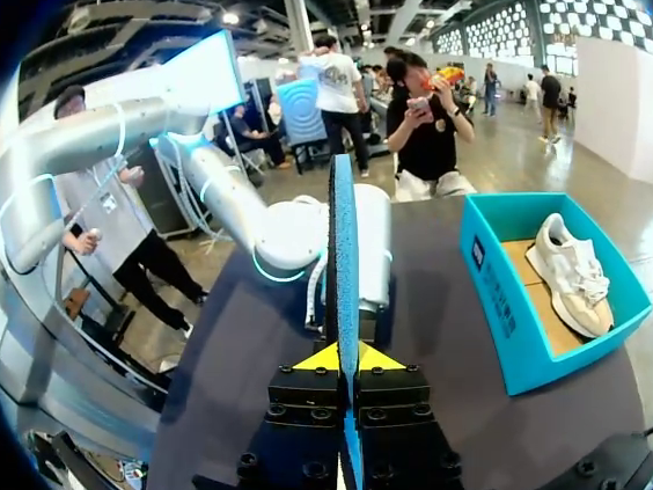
In this picture, how far from the camera is the point at 499,271?
0.31 m.

In this picture, how far from the camera is the point at 258,105?
4.02 m.

In this picture, how far from the camera is the point at 190,243?
2.53 m.

In this picture, how far from the camera is the point at 261,162?
3.89 m.

In this picture, how far from the camera is the point at 365,52?
4.94 m.

In this picture, how far from the camera is the point at 259,412?
0.33 m.

